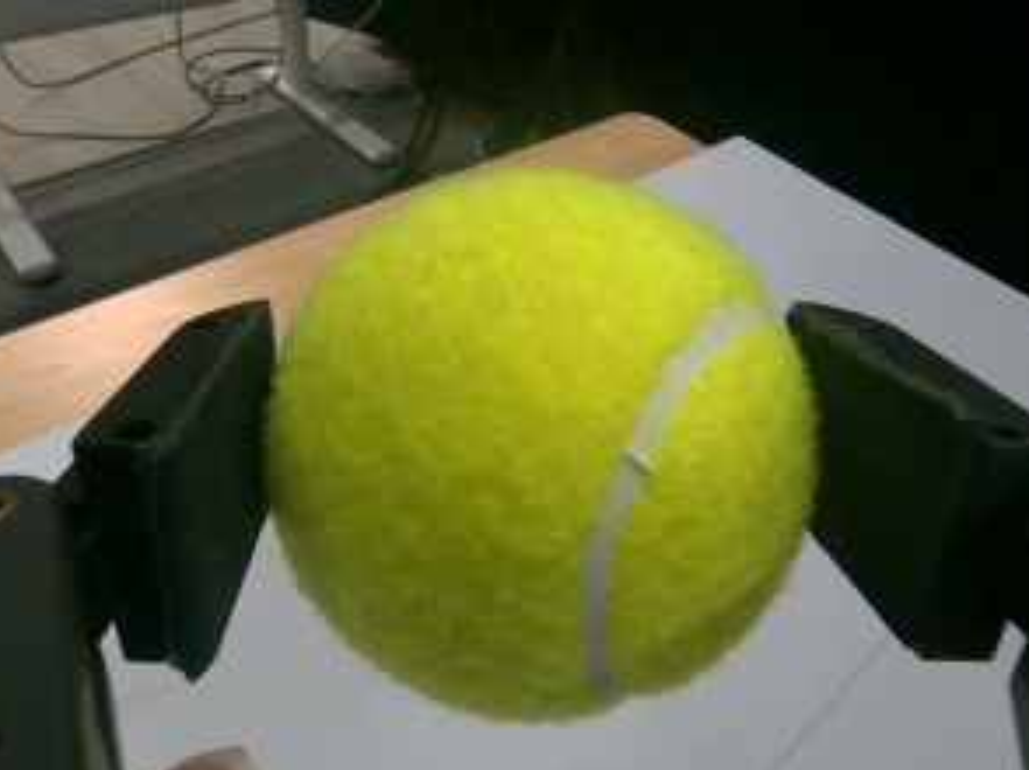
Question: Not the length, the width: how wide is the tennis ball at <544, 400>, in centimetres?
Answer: 6.7 centimetres.

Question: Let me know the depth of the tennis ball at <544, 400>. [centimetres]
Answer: 7.7 centimetres.

